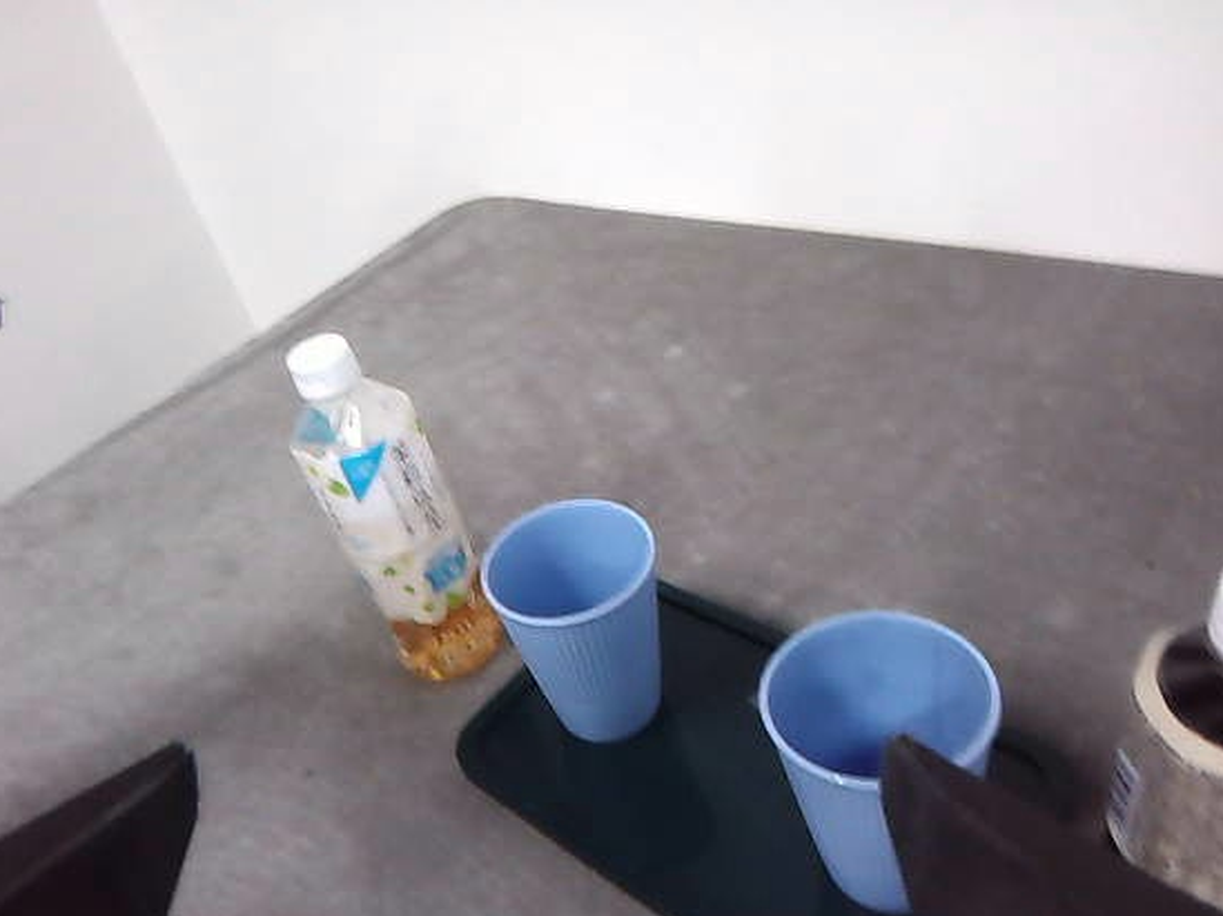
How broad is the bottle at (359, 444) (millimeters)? 60 mm
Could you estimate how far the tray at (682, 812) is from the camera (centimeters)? 47.7 cm
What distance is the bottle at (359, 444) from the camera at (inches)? 19.0 in
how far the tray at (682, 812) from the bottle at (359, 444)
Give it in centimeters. 23.4 cm
